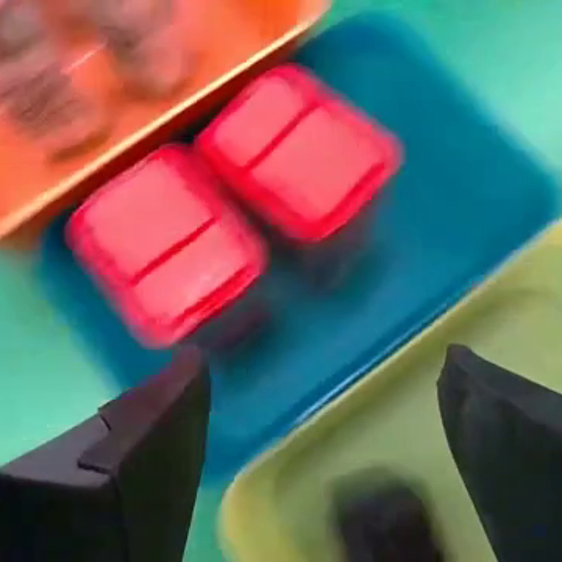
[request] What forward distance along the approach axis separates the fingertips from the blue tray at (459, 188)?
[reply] Roughly 16.7 cm ahead of the tips.
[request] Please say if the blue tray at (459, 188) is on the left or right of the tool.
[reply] right
